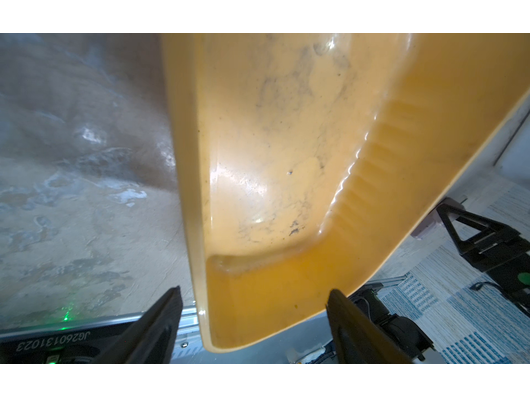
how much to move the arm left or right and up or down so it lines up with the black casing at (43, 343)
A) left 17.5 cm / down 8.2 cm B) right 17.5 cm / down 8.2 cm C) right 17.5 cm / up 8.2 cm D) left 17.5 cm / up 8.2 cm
A
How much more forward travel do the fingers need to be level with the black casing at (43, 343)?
2.0 cm
